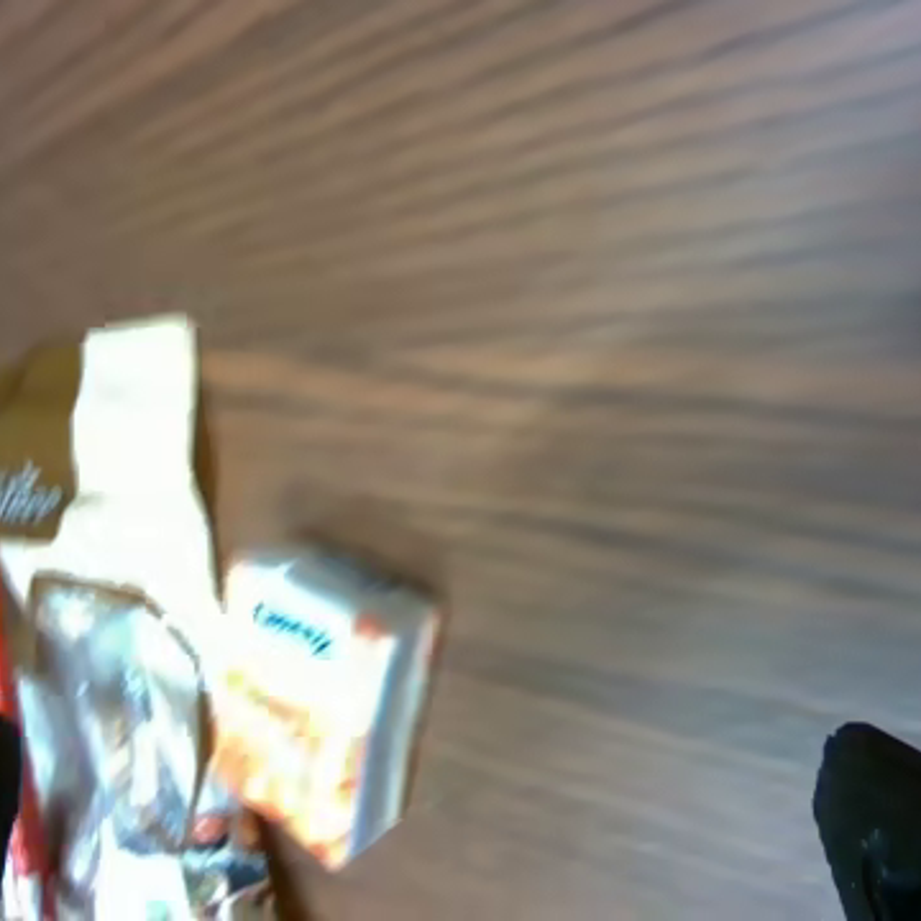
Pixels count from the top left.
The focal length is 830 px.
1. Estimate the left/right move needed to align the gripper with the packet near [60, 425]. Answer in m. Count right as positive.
-0.114
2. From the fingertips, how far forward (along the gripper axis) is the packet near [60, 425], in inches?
6.4
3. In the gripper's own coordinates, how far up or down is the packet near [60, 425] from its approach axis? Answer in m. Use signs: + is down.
0.026
